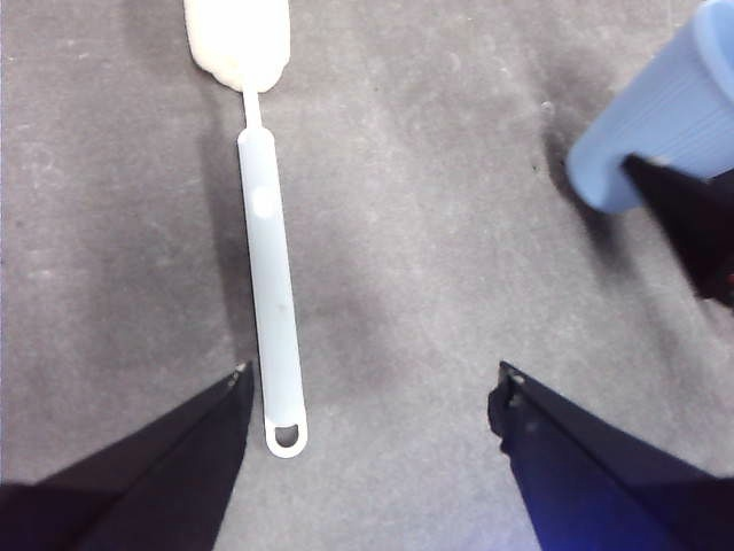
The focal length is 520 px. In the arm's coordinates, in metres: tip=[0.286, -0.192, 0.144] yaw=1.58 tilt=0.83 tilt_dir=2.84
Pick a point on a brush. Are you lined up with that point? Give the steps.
Brush: at (273, 299)
Where the gripper would land if it went straight down: (290, 441)
Offset right in the image ≈ -0.015 m
Offset up in the image ≈ 0.064 m
Image right, in the arm's axes = (cos(yaw), sin(yaw)) = (cos(1.58), sin(1.58)) = (-0.009, 1.000)
Image up, in the arm's axes = (-sin(yaw), cos(yaw)) = (-1.000, -0.009)
Move = offset right × image right + offset up × image up = -0.015 × (-0.009, 1.000) + 0.064 × (-1.000, -0.009) = (-0.064, -0.016) m
New position = tip + move = (0.286, -0.192) + (-0.064, -0.016) = (0.222, -0.208) m
Distance to move = √((-0.064)² + (-0.016)²) = 0.066 m
Lined up (within 0.02 m)? 0.066 ≥ 0.02, so no
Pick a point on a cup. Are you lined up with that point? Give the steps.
Cup: at (665, 114)
Where the gripper would land if it went straight down: (290, 441)
Offset right in the image ≈ 0.166 m
Offset up in the image ≈ 0.153 m
Image right, in the arm's axes = (cos(yaw), sin(yaw)) = (cos(1.58), sin(1.58)) = (-0.009, 1.000)
Image up, in the arm's axes = (-sin(yaw), cos(yaw)) = (-1.000, -0.009)
Move = offset right × image right + offset up × image up = 0.166 × (-0.009, 1.000) + 0.153 × (-1.000, -0.009) = (-0.154, 0.165) m
New position = tip + move = (0.286, -0.192) + (-0.154, 0.165) = (0.132, -0.027) m
Distance to move = √((-0.154)² + 0.165²) = 0.226 m
Lined up (within 0.02 m)? 0.226 ≥ 0.02, so no
